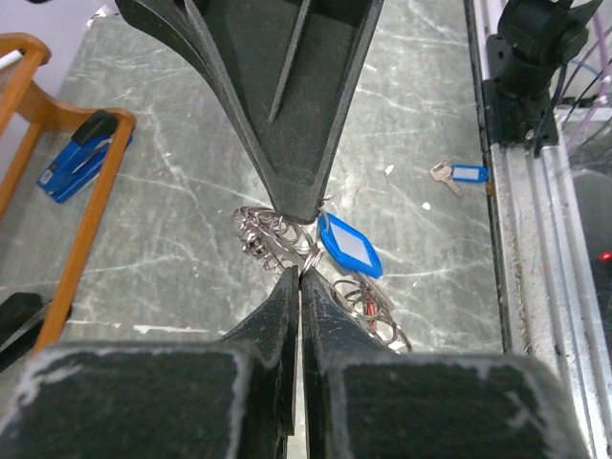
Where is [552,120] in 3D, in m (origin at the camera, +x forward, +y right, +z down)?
(0.482, 0.321, -0.146)

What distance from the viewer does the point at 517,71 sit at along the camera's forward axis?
18.16 inches

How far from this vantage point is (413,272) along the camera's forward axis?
440 mm

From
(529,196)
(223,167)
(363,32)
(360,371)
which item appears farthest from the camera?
(223,167)

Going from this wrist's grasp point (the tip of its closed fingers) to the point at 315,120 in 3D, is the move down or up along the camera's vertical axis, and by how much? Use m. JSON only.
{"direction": "up", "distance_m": 0.056}

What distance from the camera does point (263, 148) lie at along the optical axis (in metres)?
0.125

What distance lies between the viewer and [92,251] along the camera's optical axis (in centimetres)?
52.3

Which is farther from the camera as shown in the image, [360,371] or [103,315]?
[103,315]

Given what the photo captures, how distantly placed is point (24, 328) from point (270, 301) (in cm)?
48.4

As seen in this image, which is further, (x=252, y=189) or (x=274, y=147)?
(x=252, y=189)

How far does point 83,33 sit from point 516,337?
2.986 ft

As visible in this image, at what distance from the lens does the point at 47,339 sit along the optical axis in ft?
1.492

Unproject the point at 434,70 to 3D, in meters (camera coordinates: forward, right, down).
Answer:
(0.558, 0.194, -0.243)

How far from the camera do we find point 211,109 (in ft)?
1.958

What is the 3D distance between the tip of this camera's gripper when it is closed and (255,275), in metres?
0.328

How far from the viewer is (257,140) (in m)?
0.124

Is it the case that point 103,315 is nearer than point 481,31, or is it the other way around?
point 103,315

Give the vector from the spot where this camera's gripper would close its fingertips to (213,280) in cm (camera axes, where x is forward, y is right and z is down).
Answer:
(32.7, -11.7, 4.3)

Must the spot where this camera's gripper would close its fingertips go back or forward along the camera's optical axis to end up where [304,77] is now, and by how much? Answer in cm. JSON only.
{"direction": "back", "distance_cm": 2.2}

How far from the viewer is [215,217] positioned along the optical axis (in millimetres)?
514

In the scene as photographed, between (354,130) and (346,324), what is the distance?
47.8 centimetres

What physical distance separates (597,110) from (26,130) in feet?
2.846

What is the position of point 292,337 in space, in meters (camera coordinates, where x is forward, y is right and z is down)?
(0.088, -0.003, 0.025)

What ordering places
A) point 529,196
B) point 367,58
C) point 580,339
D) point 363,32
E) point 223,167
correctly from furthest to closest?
point 367,58 > point 223,167 > point 529,196 > point 580,339 > point 363,32

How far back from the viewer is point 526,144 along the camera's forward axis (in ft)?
1.561

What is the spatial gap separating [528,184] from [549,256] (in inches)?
3.79
